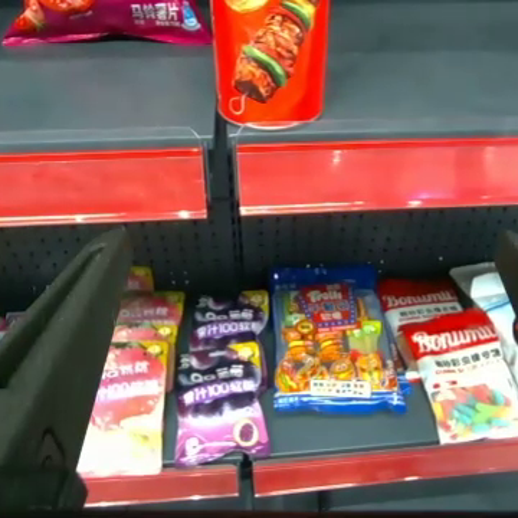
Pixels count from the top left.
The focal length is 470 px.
### Edge to edge, how wide is the blue snack bag at pixel (334, 366)? I need it in inches.
That'd be about 6.0in.

### For this image, determine the depth of the blue snack bag at pixel (334, 366). I need it in inches.
23.6in, roughly.

